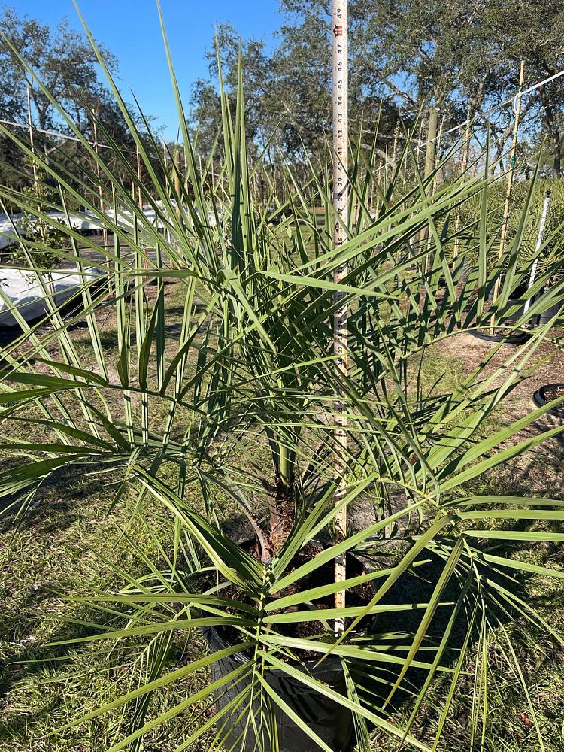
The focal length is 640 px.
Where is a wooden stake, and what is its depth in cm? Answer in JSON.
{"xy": [509, 191], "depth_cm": 477.4}
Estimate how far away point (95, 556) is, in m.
3.255
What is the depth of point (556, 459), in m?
3.875
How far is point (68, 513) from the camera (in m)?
3.537
